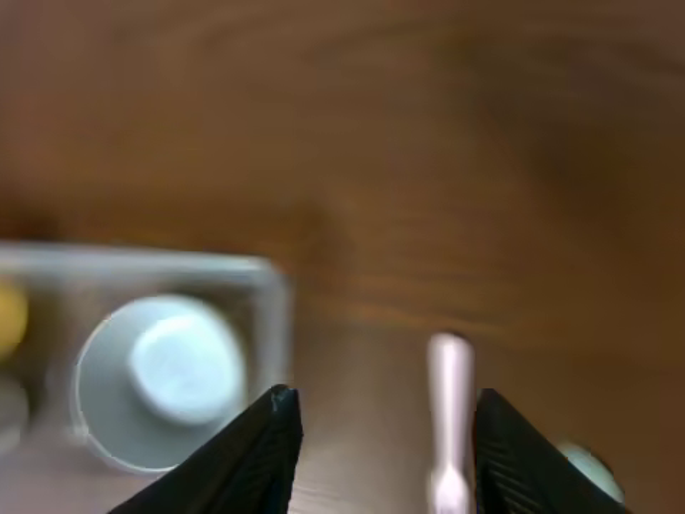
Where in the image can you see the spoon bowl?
(588, 467)

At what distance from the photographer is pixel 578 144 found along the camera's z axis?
396 mm

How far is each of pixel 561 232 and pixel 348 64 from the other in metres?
0.247

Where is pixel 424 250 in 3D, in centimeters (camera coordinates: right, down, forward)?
(7.2, -0.6, 39.8)

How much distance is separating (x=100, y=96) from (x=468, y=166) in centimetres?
35.5

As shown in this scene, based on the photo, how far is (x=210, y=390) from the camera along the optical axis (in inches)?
14.90

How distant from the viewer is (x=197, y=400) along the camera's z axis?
0.379 meters

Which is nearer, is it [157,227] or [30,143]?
[157,227]

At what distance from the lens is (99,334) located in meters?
0.351

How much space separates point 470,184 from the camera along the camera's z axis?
403mm

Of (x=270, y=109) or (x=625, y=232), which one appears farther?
(x=270, y=109)

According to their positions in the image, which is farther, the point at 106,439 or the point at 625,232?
the point at 625,232

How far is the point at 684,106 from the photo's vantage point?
1.276 ft

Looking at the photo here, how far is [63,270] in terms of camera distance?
17.12 inches

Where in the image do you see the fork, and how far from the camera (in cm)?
(450, 420), 37.0 cm

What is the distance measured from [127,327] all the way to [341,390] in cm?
17.3

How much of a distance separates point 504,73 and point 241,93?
245mm

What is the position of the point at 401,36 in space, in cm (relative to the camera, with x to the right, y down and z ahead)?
(5.7, -20.8, 43.2)

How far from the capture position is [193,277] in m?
0.418
